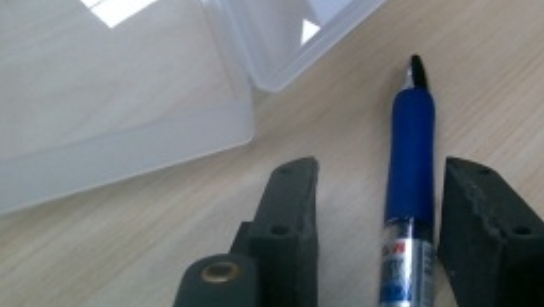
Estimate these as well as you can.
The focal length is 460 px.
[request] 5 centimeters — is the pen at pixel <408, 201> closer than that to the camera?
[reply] no
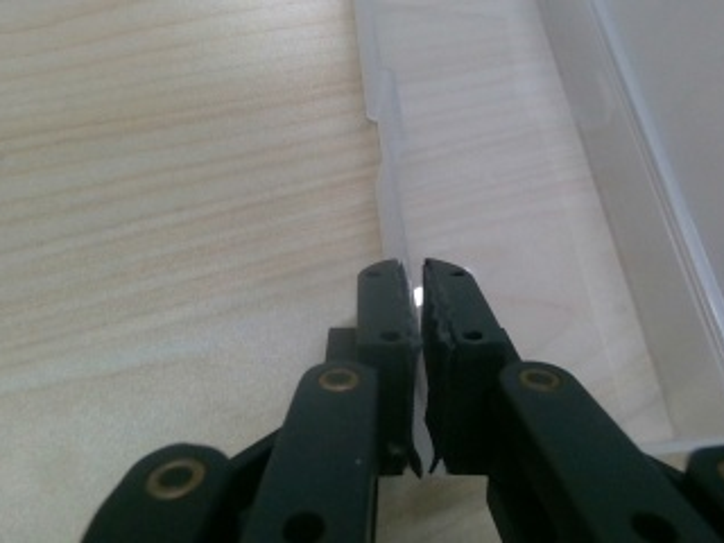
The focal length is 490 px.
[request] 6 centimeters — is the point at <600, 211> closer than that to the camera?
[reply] no
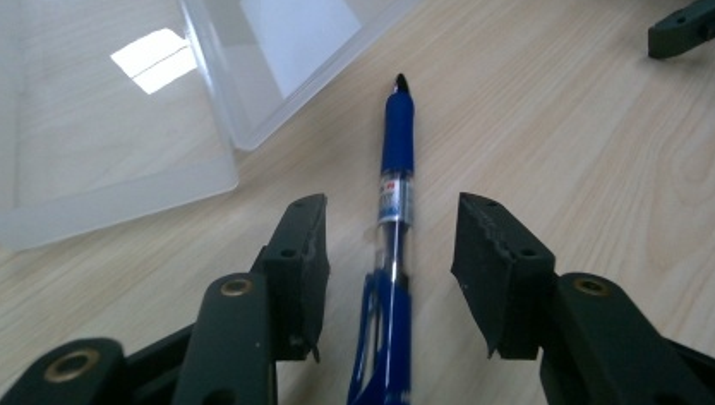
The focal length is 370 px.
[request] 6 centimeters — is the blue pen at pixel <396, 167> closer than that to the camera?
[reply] no
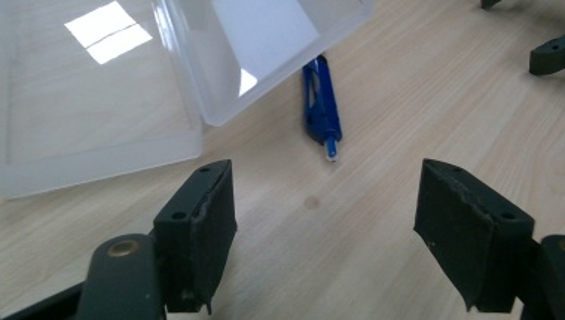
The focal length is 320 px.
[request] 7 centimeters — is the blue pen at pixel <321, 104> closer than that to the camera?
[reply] no
